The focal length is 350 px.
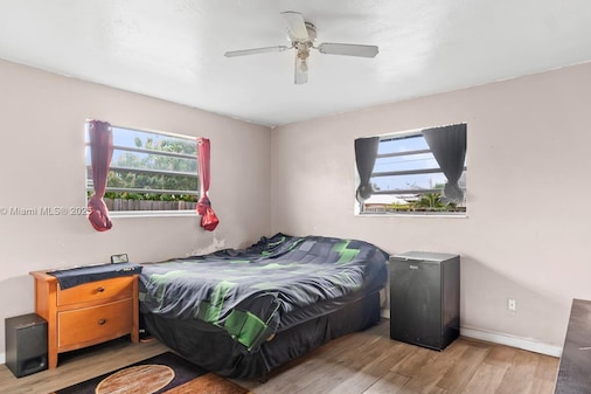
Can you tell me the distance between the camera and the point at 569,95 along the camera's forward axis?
9.11 feet

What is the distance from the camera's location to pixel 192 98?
3886 mm

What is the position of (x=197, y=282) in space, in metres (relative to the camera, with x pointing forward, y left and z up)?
(2.79, 0.77, -0.68)

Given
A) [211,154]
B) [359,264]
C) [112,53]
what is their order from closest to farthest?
[112,53]
[359,264]
[211,154]

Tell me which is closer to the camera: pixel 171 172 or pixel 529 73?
pixel 529 73

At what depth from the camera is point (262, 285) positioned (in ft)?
8.40

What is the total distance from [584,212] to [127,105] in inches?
169

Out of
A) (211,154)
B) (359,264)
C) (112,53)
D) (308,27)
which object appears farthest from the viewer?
(211,154)

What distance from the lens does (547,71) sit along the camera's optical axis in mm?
2888

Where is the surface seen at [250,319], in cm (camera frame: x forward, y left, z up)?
(231, 30, -82)

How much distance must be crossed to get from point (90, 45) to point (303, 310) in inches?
97.7

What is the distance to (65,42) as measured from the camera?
2.64 meters

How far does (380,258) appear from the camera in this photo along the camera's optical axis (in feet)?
12.2

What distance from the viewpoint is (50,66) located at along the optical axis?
307 cm

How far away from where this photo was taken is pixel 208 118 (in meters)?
4.40

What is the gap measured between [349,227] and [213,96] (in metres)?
2.13

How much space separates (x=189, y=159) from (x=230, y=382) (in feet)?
8.72

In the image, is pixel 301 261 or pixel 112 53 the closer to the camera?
pixel 112 53

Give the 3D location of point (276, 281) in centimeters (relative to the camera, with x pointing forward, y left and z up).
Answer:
(279, 15, -68)

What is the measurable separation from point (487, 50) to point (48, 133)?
12.0 ft

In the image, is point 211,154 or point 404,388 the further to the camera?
point 211,154

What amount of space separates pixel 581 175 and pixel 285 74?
2.62 metres

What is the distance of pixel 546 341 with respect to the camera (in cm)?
280
